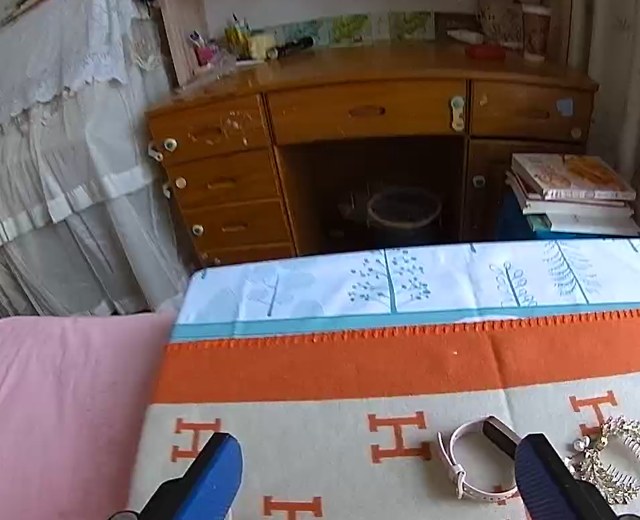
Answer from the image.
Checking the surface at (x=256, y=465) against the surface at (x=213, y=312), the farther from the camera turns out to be the surface at (x=213, y=312).
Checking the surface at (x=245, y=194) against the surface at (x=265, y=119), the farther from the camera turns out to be the surface at (x=245, y=194).
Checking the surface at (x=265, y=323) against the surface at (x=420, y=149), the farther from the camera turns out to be the surface at (x=420, y=149).
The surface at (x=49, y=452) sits 47.4 cm from the camera.
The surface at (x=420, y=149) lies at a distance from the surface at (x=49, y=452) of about 122.6 cm.
